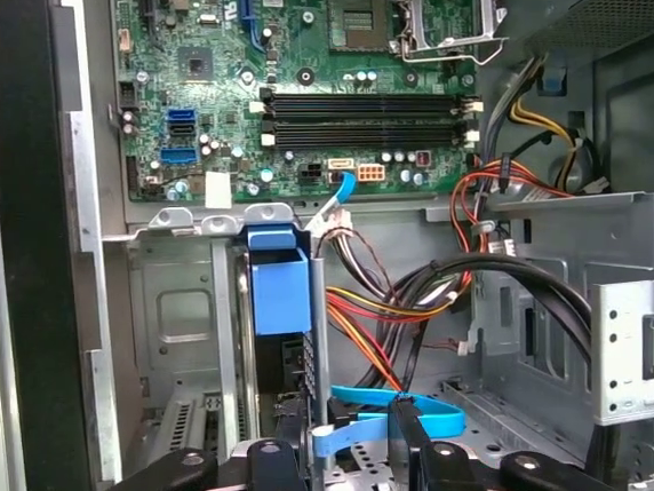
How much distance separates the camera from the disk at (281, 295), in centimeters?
16.8 cm.

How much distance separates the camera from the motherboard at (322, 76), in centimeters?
31.0 cm.

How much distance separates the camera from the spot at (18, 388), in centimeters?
13.4 cm.

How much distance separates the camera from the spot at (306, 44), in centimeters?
30.8 cm.

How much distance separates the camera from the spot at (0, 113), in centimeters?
13.0 cm.

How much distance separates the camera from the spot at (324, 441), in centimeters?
14.8 cm.

